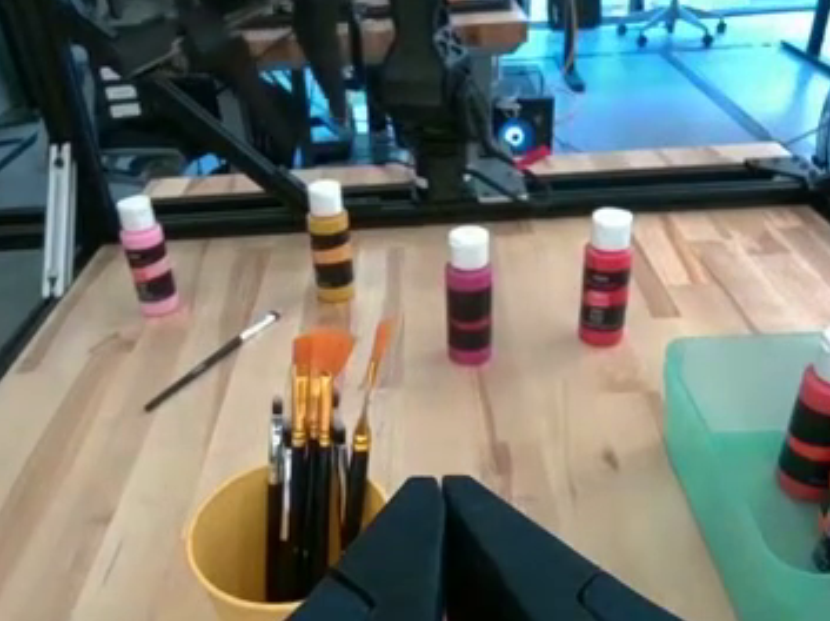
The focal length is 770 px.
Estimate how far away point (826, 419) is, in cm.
38.7
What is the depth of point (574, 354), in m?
0.57
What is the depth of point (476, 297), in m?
0.53
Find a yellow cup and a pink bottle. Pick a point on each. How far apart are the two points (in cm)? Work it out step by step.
Yellow cup: pixel (226, 530), depth ≈ 32.1 cm
Pink bottle: pixel (142, 238), depth ≈ 62.0 cm
Offset across the image ≈ 22.1 cm
Depth offset = 62.0 - 32.1 = 29.9 cm
Straight-line distance = sqrt(offset across the image^2 + depth offset^2) = sqrt(22.1^2 + 29.9^2) = 37.2 cm
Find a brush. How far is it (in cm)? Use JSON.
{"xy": [356, 481], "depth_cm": 31.6}
